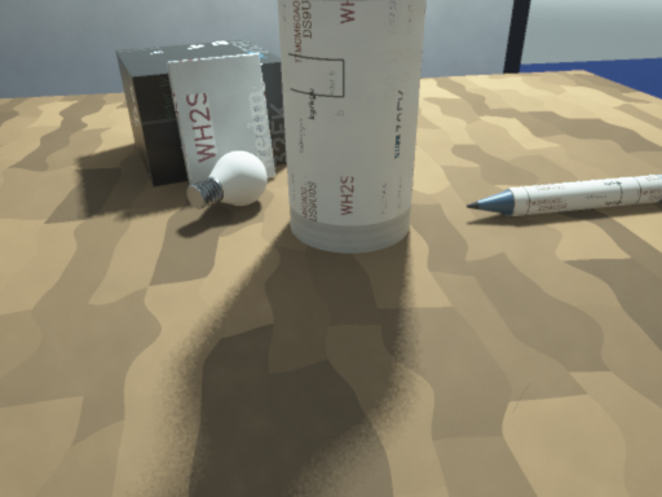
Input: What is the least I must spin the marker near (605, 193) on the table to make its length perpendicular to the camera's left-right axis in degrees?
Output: Around 80 deg.
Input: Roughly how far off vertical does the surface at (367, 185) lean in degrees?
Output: Around 0 deg.
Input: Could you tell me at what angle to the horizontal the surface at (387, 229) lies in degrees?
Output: Around 90 deg.
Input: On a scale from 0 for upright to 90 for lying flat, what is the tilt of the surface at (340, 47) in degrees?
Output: Around 0 deg.
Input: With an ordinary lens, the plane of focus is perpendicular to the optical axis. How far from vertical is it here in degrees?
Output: Around 30 deg.
